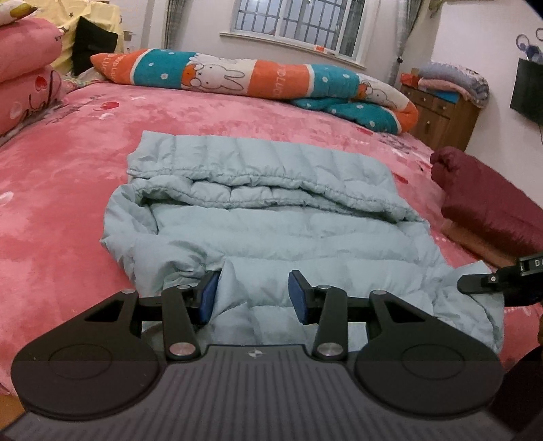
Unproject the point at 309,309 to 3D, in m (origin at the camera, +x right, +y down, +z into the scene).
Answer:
(0.021, 0.039, 0.096)

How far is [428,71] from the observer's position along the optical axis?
1.45 metres

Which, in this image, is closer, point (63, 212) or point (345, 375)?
point (345, 375)

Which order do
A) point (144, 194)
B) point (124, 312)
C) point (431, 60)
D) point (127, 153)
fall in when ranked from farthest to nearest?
point (431, 60)
point (127, 153)
point (144, 194)
point (124, 312)

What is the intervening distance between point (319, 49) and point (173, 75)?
6.216ft

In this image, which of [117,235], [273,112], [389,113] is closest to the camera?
[117,235]

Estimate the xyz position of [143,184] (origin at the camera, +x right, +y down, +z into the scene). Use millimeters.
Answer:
(-118, -31, 239)

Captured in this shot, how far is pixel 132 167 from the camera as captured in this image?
263 mm

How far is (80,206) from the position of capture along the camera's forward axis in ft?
0.85

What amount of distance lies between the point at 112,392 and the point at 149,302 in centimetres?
5.1

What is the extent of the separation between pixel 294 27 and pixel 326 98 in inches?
73.13

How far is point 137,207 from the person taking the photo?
0.729 ft

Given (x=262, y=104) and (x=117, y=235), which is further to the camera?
(x=262, y=104)

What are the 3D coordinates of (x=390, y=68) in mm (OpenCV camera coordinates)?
(1382, -1534, 2045)

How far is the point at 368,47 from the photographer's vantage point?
1984mm

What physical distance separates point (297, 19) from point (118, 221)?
109.74 inches

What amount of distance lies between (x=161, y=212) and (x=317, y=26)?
279.3 centimetres

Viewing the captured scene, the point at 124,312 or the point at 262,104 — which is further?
the point at 262,104

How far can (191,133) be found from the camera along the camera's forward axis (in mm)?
519

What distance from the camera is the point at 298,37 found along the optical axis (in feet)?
7.05

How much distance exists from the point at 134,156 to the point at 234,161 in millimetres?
125

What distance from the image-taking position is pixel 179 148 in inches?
12.30

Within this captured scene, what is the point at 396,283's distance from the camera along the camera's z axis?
205mm
